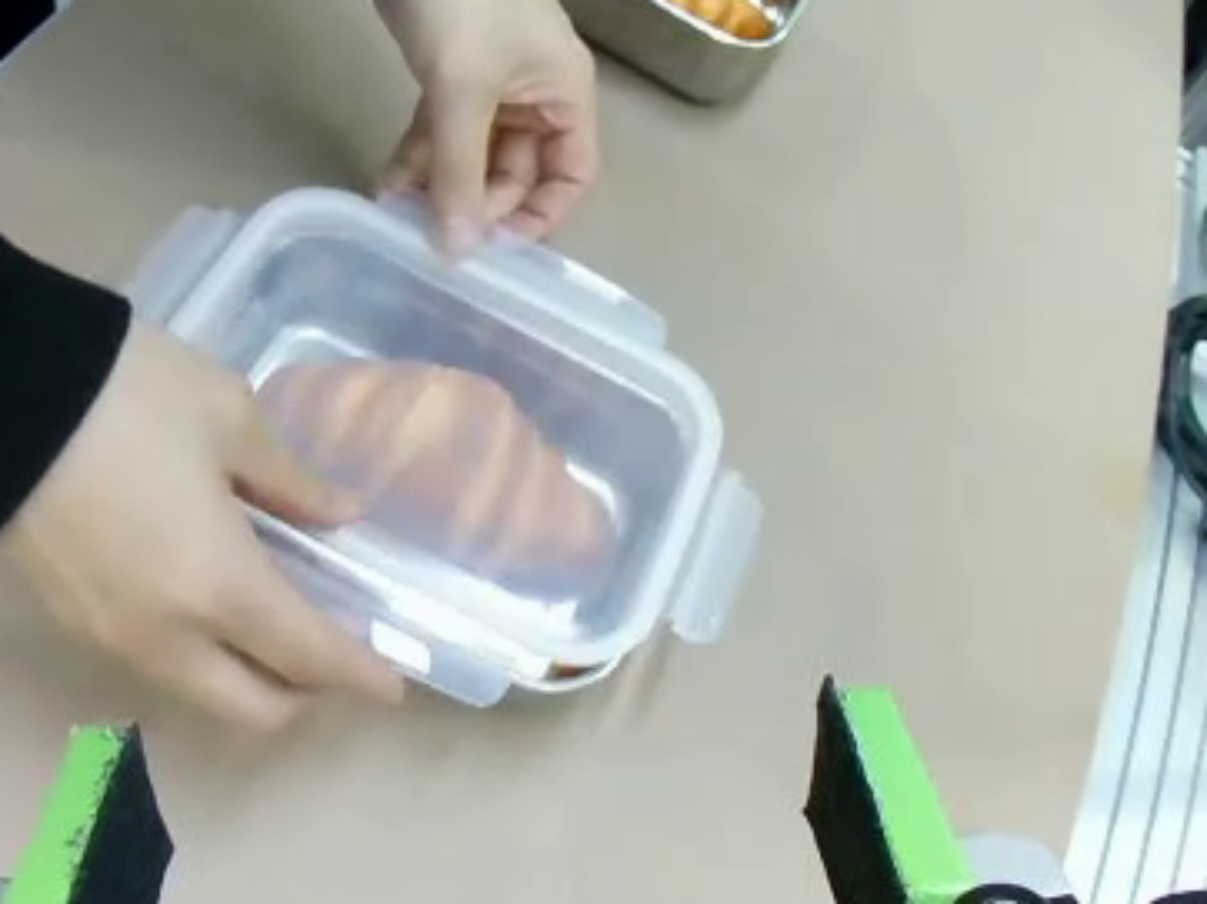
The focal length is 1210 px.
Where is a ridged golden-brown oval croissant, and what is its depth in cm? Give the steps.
Pixel: (438, 448)
Edges: (334, 362), (585, 586)
Apparent size = √((585 − 334)² + (586 − 362)²) = 336 px
Real size ≈ 12.5 cm
Distance from the camera = focal length × real size ÷ apparent size = 1210 × 12.5 ÷ 336 = 45.0 cm
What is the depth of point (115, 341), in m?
0.325
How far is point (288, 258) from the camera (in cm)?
45.8
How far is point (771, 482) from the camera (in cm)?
51.5
